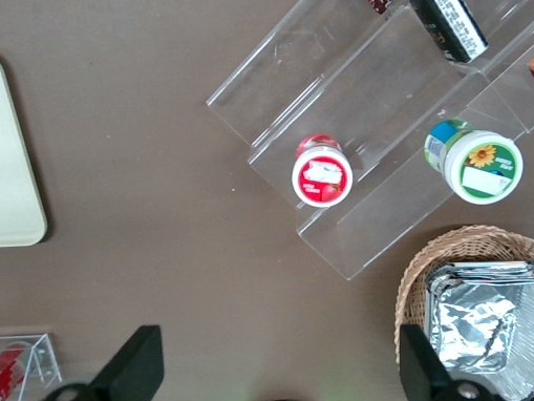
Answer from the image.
Tell me the along-axis distance from the gripper's tips to the green gum @ [475, 162]. Round it.
=> Along where the gripper points, the separation between its tips and the green gum @ [475, 162] is 6 inches.
Does the end effector need a leftward or rightward shift to align with the green gum @ [475, 162]?
=> To bring the tool in line with the green gum @ [475, 162], nudge it right.
Relative to the claw's center line in the wrist camera, how far up or down is the green gum @ [475, 162]? Round it.
=> To bring the jaws onto the green gum @ [475, 162] vertically in the wrist view, the gripper should travel 2 inches up.
